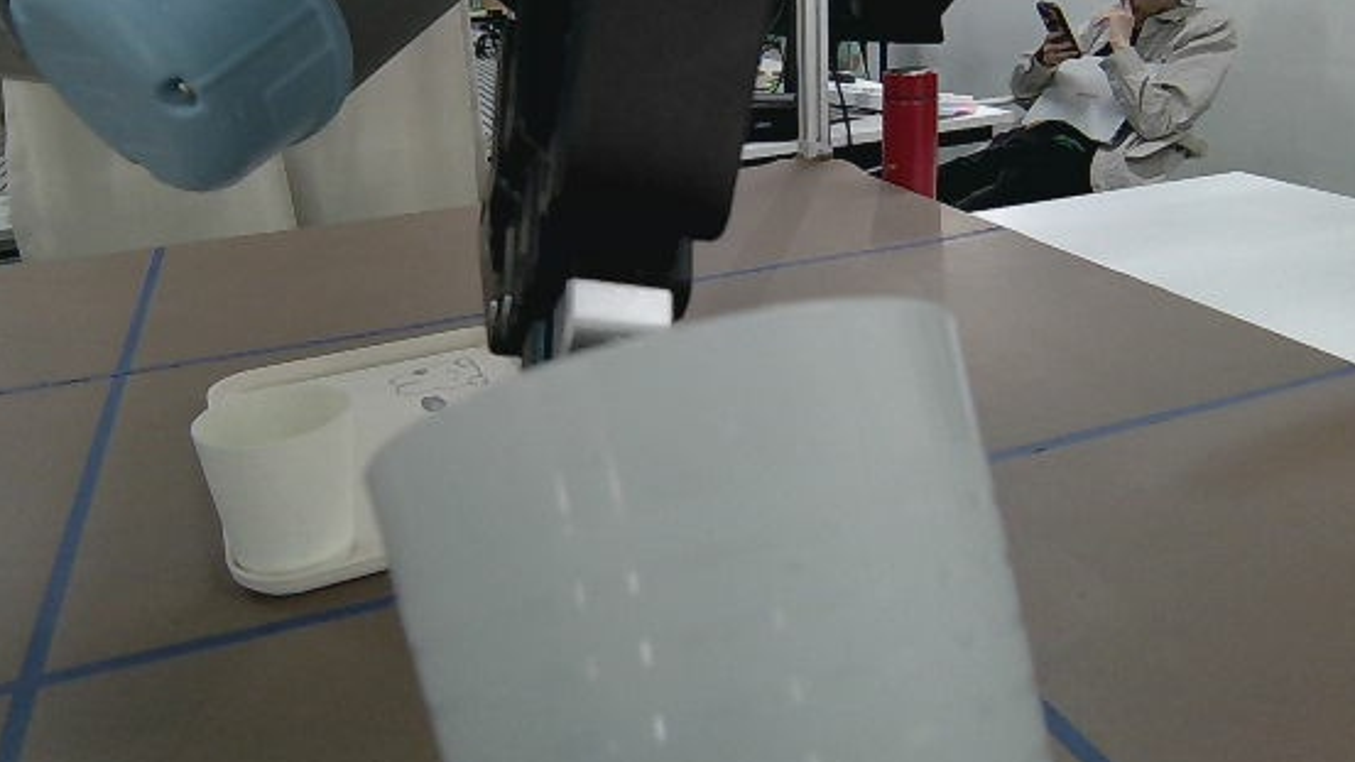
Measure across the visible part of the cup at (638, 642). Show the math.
True size ≈ 6.8 cm
Endpoints: (422, 690), (1009, 561)
Size in the image = sqrt((1009 - 422)^2 + (690 - 561)^2) = 601 px
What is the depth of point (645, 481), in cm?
11.1
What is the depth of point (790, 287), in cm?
98.3
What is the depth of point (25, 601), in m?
0.574
